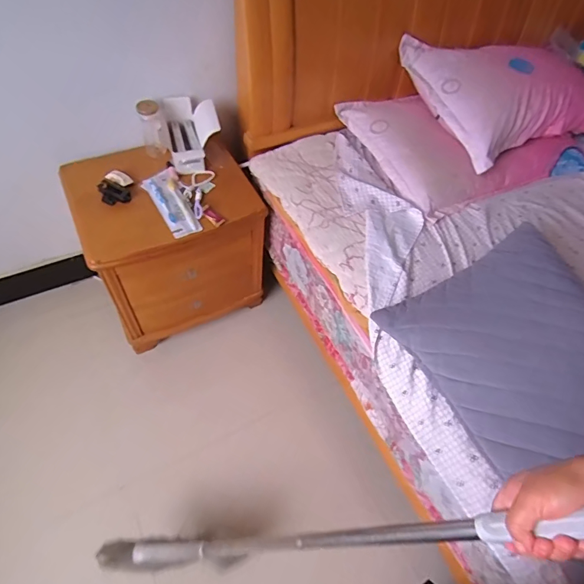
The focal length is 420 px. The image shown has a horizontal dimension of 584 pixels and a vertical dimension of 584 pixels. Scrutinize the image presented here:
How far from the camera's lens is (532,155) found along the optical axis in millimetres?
1217

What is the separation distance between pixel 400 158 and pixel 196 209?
0.570 m

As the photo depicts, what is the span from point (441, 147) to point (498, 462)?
0.799 m

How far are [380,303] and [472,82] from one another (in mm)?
692

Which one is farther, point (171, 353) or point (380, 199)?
point (171, 353)

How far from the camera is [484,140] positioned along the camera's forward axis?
1109 millimetres

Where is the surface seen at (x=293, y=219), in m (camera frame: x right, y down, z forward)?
(0.004, -0.191, 1.100)

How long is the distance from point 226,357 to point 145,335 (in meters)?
0.302

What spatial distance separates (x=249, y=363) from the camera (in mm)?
1519

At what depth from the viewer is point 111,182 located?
1105 mm

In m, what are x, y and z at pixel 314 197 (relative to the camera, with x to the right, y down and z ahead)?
(0.061, -0.255, 1.121)

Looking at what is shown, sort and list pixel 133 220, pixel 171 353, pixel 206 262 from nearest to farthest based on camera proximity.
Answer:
pixel 133 220
pixel 206 262
pixel 171 353

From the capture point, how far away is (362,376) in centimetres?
103.2

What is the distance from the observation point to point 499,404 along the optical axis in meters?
0.737

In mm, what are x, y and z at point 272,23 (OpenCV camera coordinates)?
(-49, -681, 1057)

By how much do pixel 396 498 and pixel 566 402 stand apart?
0.858 metres

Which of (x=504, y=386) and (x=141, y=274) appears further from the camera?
(x=141, y=274)

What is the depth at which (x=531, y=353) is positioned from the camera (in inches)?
29.77

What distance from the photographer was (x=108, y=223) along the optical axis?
1056 mm

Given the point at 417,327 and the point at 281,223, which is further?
the point at 281,223

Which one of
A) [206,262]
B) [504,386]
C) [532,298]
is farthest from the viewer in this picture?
[206,262]

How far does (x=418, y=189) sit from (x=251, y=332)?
0.760 m

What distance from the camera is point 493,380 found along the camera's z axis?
747mm
